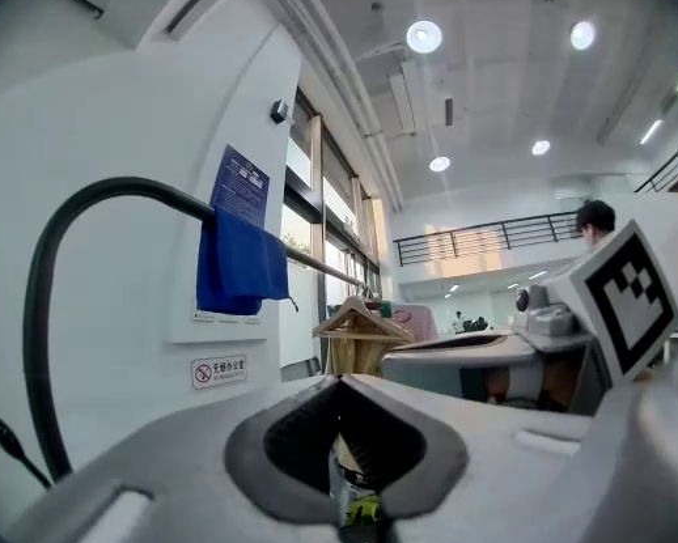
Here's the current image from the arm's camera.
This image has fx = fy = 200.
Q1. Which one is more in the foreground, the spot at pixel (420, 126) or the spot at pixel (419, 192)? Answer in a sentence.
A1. Pretty sure it's the spot at pixel (420, 126).

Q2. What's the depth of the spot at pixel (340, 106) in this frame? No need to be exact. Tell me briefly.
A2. Close to 2.8 meters.

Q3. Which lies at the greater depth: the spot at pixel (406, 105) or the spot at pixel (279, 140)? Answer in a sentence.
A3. The more distant is the spot at pixel (406, 105).

